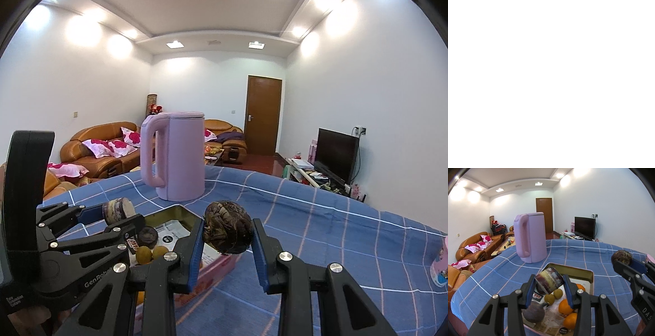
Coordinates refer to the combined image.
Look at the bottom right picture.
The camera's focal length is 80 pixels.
Where along the depth axis is the tin at pixel x=591, y=276, counting from the camera? Use mm. Leave out the unit.
209
For my depth test, please say which of point x=566, y=223 and point x=591, y=285 is the farther object.
point x=566, y=223
Less than 600 millimetres between the lens and point x=602, y=272? True or false?
true
Check whether the distance from the camera to point x=550, y=266 exceeds 100 millimetres. True or false?
true
What's the distance to point x=614, y=255 from the camera position? Use mm. Leave out the unit.
96
What's the distance to point x=547, y=242 from the camera position? Use mm. Leave out the unit.
455
Let me know the depth of point x=523, y=306. Use mm. Leave out the unit.
62
In the actual world, the tin at pixel x=591, y=276 is how far from point x=614, y=255? Use mm. Leave out the unit.
130
